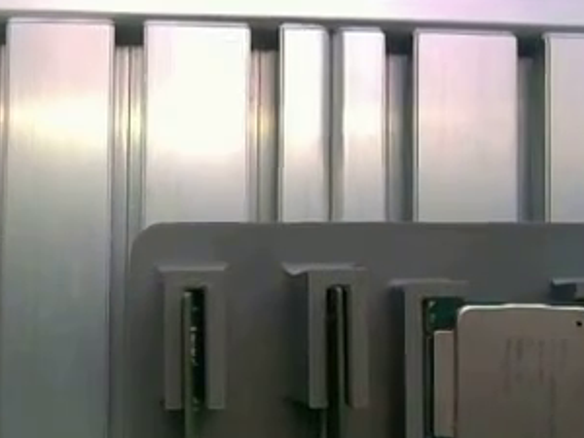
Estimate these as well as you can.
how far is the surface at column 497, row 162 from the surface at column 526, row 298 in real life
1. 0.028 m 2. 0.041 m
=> 2. 0.041 m
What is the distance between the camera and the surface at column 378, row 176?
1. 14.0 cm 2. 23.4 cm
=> 2. 23.4 cm
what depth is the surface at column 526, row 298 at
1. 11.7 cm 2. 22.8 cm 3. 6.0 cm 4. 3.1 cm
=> 2. 22.8 cm
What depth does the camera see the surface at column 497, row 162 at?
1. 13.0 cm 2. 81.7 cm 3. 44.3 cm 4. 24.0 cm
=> 4. 24.0 cm
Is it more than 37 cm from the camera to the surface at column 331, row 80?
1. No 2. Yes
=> 1. No
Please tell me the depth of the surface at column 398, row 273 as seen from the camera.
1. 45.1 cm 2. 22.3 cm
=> 2. 22.3 cm
